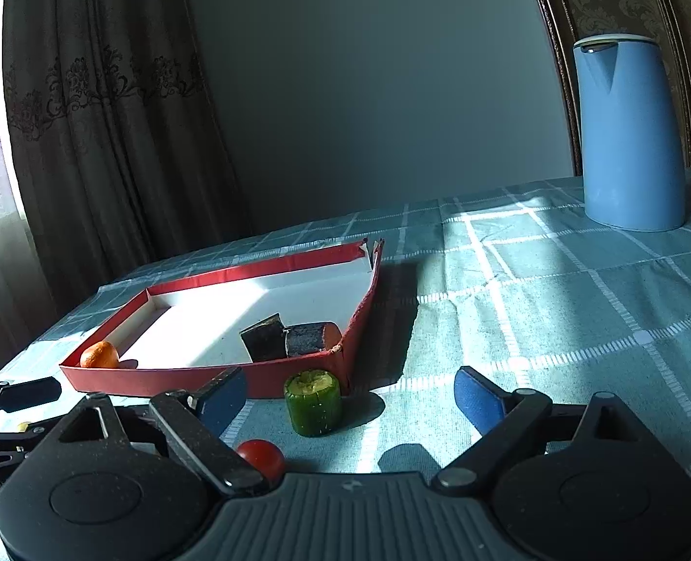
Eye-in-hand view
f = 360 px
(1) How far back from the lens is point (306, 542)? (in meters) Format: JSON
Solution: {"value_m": 0.042}
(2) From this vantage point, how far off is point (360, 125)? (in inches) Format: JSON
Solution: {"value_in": 44.1}
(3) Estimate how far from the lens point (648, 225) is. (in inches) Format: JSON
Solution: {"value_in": 12.0}
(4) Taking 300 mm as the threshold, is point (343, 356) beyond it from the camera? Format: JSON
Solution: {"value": false}
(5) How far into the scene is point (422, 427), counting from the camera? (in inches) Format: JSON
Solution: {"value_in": 7.1}
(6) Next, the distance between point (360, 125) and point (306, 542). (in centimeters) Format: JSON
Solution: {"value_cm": 120.8}
